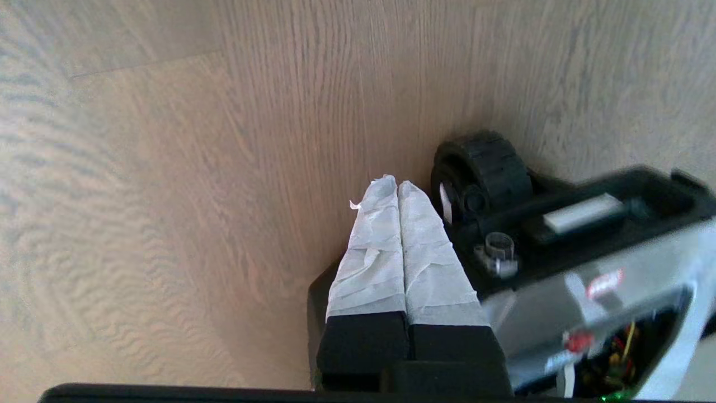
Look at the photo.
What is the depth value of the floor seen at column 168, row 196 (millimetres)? 379
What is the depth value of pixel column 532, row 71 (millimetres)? 455
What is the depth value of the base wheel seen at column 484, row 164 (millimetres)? 370
